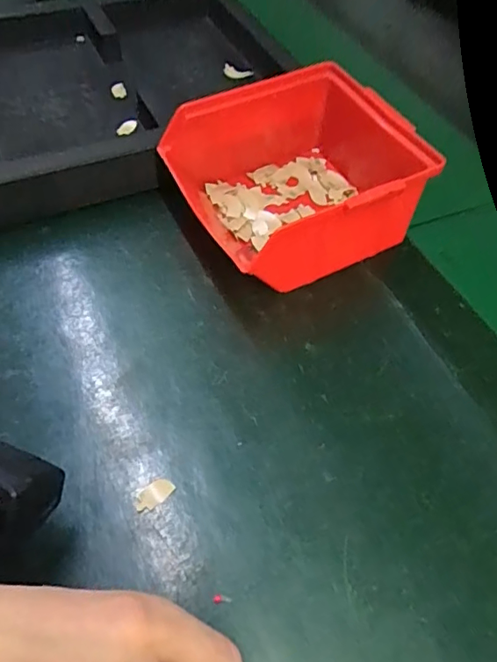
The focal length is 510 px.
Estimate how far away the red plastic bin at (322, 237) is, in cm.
32.1
